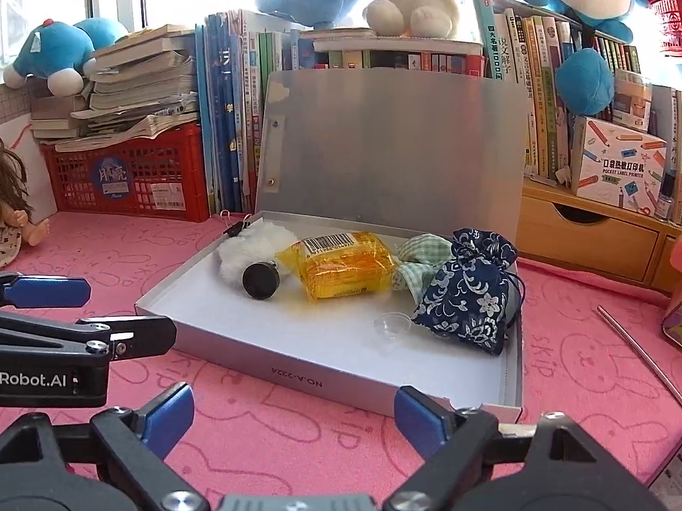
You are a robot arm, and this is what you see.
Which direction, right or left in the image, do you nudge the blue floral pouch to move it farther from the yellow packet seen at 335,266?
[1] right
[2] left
1

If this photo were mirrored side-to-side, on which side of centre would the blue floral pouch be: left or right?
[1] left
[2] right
1

